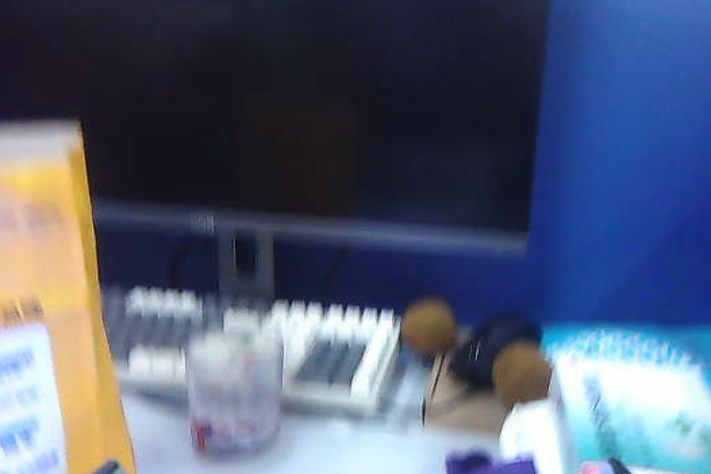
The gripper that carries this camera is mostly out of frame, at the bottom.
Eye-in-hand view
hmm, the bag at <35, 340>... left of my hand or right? left
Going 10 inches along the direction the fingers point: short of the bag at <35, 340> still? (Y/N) N
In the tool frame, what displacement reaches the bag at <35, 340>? left 6.9 inches, down 4.5 inches, forward 6.0 inches
